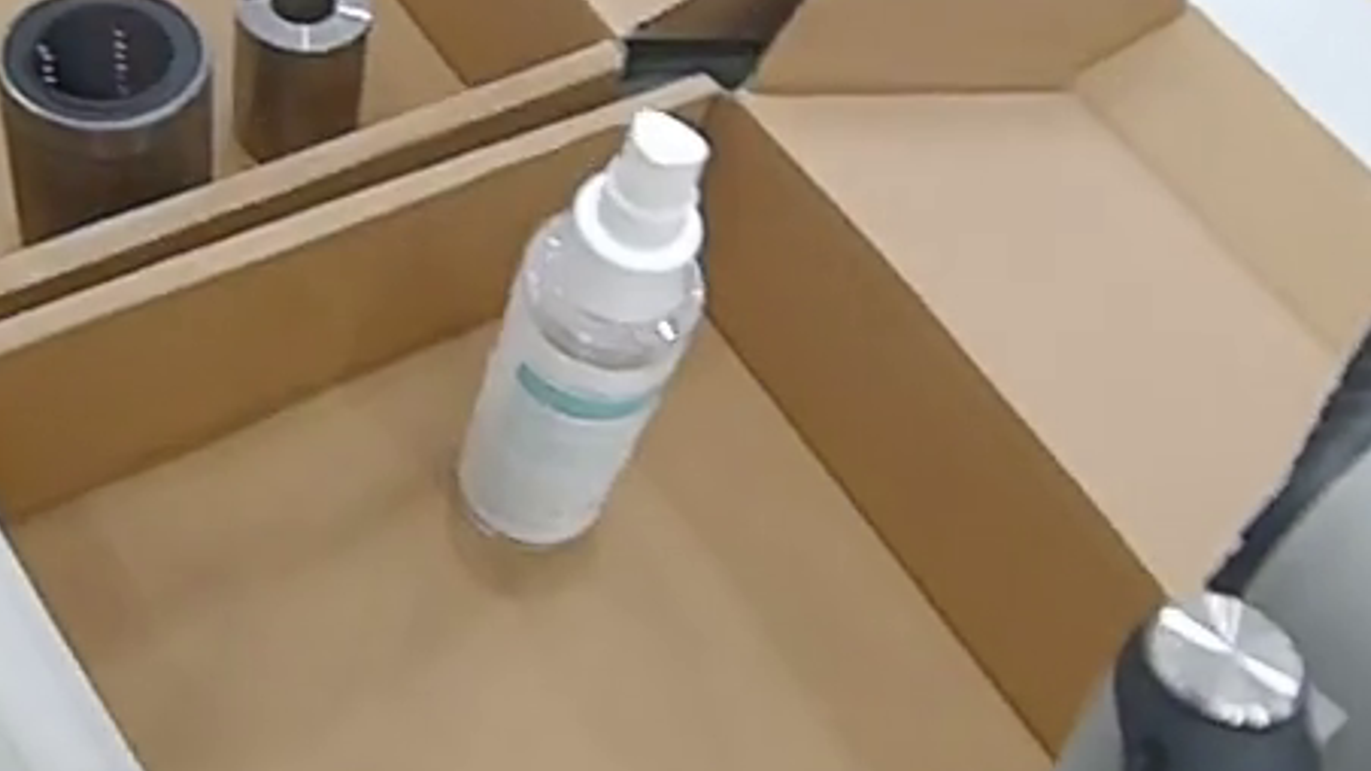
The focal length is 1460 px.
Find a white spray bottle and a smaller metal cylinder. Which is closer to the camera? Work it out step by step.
White spray bottle: pixel (592, 350), depth ≈ 30.9 cm
Smaller metal cylinder: pixel (298, 44), depth ≈ 39.9 cm
Compare the depths: 30.9 < 39.9
Closer to the camera: white spray bottle
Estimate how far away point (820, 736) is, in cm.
36.2
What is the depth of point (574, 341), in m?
0.308
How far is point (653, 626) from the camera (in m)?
0.371
